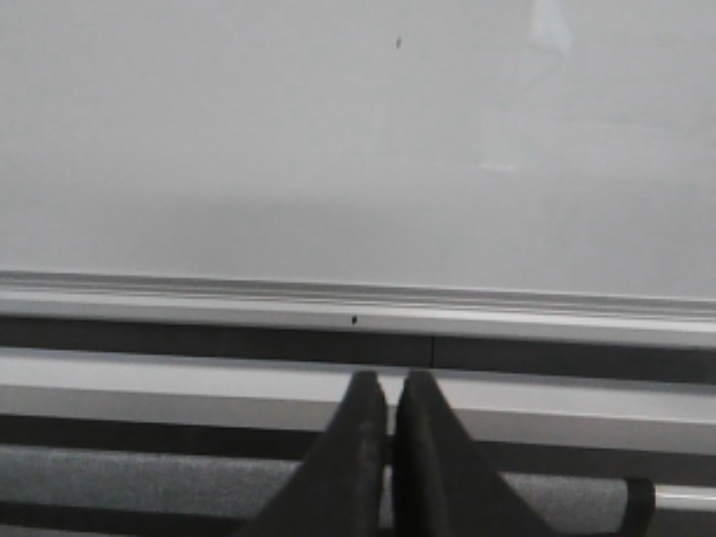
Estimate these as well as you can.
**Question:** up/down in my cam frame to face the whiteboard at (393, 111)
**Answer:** up

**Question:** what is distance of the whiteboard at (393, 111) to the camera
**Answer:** 182 mm

